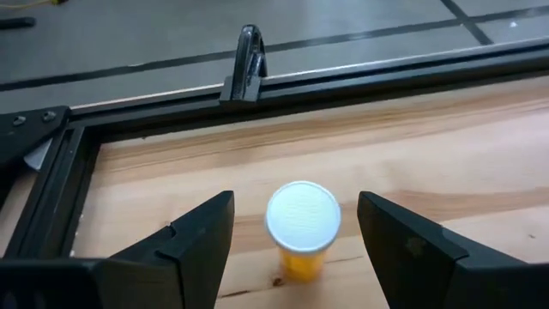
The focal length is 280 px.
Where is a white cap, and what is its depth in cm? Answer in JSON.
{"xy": [304, 211], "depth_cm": 10.0}
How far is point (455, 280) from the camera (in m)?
0.057
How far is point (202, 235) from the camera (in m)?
0.070
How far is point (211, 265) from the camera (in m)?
0.079
